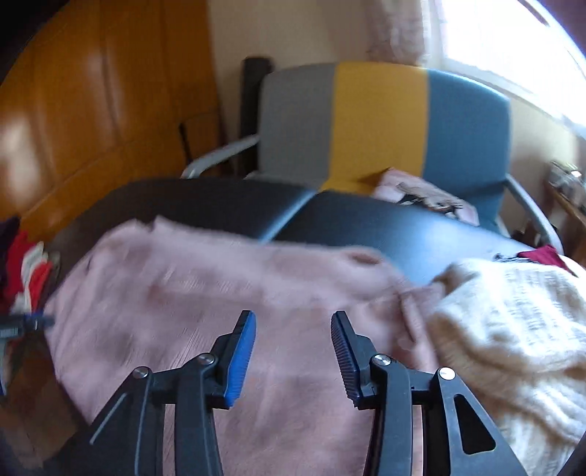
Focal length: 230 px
Prompt: How far off is the spot at (x=258, y=415) from whoever took this picture? Roughly is fine.
Response: 13 cm

Prompt: How far away does the spot at (x=447, y=248) sit from the point where this was shot? Roughly is fine.
Response: 28 cm

Prompt: The spot at (x=351, y=276) vs the spot at (x=281, y=164): is the first one farther from the camera?
Response: no

